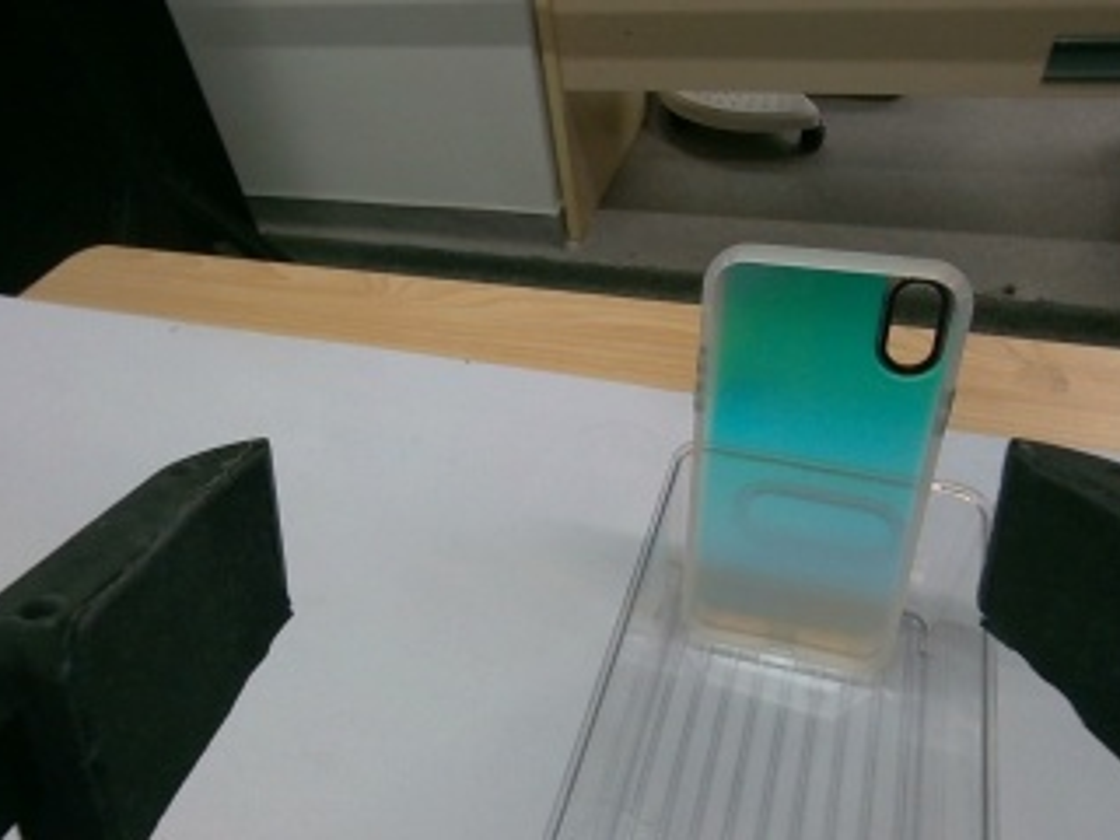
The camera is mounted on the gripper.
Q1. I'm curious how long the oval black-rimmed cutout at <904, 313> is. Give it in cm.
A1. 2.7 cm.

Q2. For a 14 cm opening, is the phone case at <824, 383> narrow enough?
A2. Yes.

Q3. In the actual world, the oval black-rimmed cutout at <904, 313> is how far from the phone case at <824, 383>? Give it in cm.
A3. 3.0 cm.

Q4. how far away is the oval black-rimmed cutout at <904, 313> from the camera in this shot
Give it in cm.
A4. 22.0 cm.

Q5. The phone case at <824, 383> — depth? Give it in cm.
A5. 23.3 cm.

